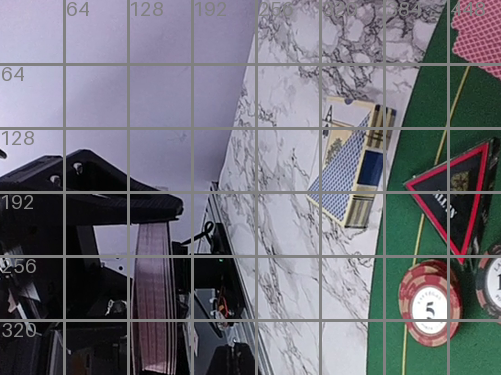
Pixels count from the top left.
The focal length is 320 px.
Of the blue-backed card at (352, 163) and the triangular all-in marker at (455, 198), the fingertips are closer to the triangular all-in marker.
